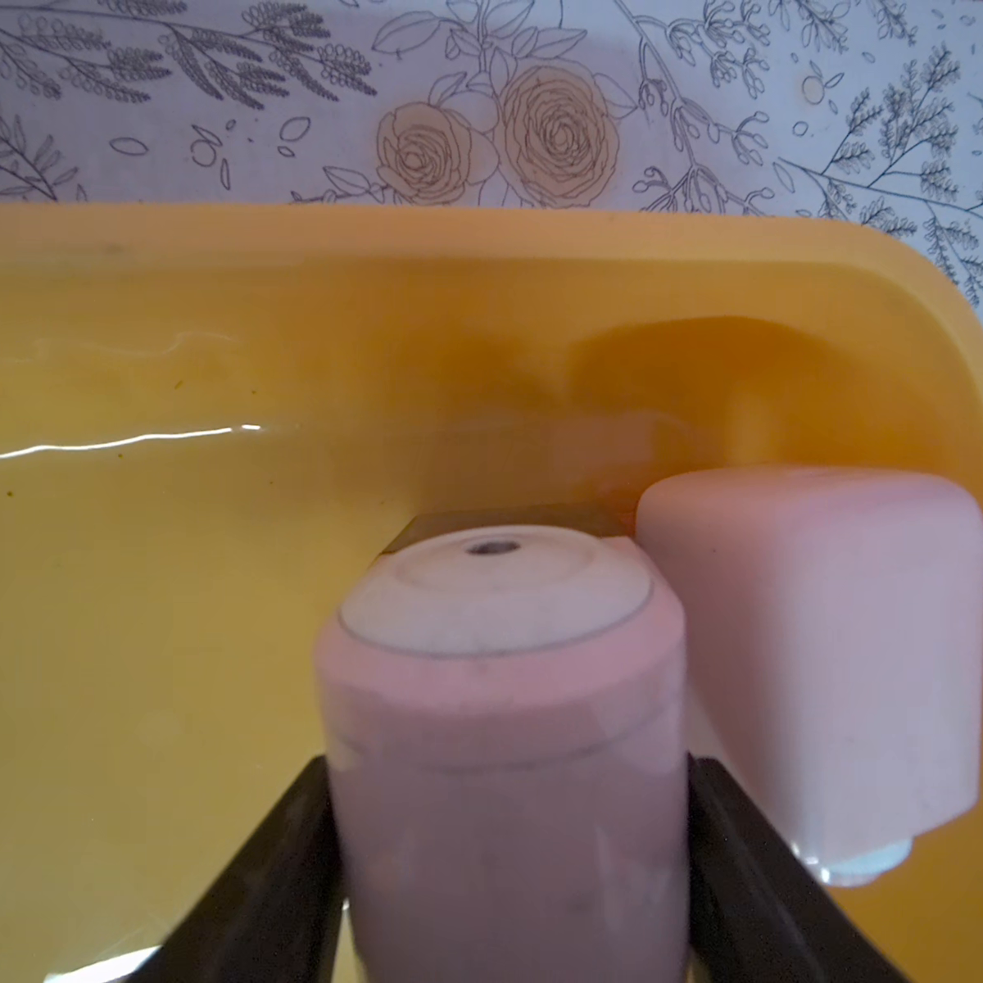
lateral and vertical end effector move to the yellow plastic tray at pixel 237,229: 3.9cm left, 8.3cm up.
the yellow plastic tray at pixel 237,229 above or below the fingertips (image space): Above.
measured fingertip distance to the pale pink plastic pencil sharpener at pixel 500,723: 4.0cm.
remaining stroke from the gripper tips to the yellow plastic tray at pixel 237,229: 2.2cm.
